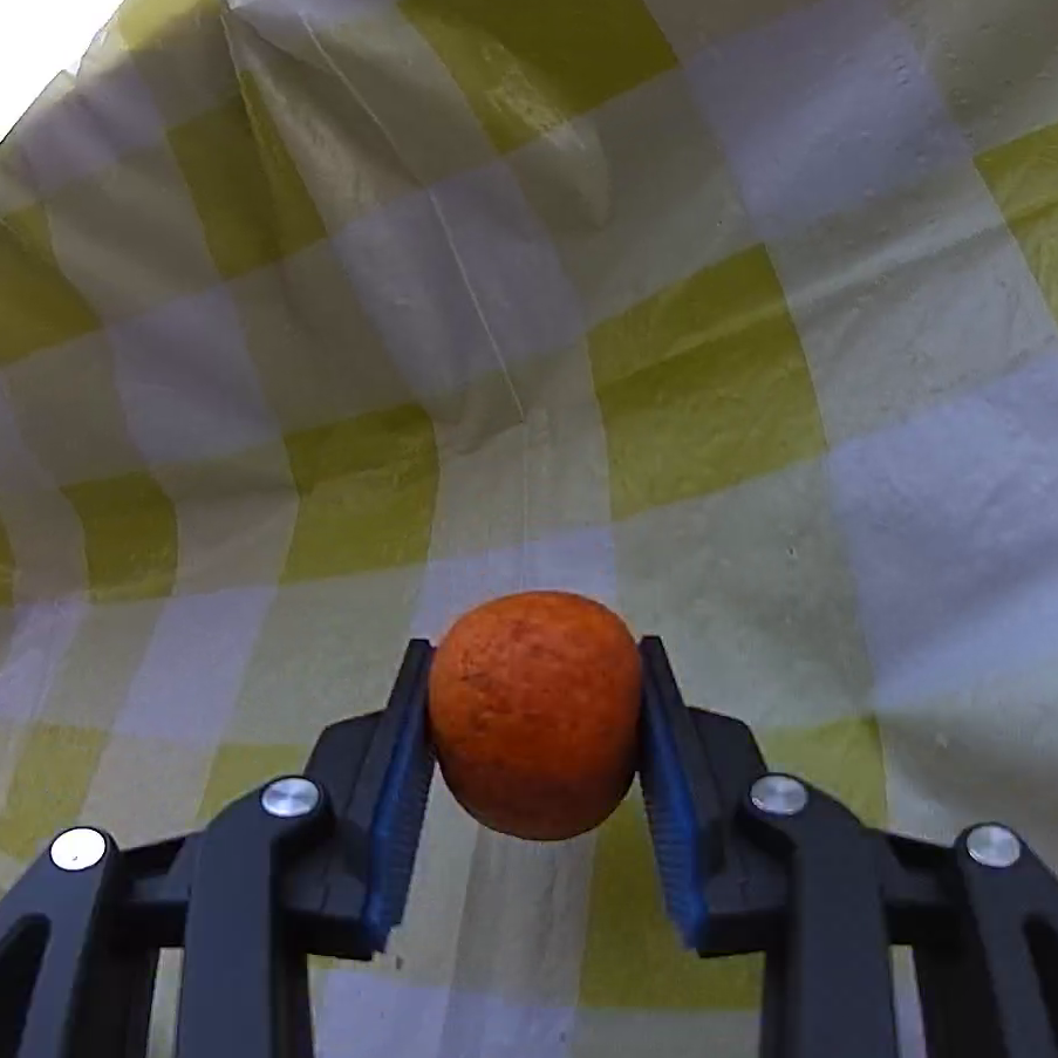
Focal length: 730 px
Q: Depth reading at the yellow-and-white checked plastic cloth? [centimeters] A rough figure will do. Digits only.
A: 14
Q: Looking at the picture, what's the actual width of the small orange? [centimeters] A rough figure will do. Digits only.
A: 3
Q: distance camera the small orange
[centimeters] A rough figure will do. Digits only.
A: 10
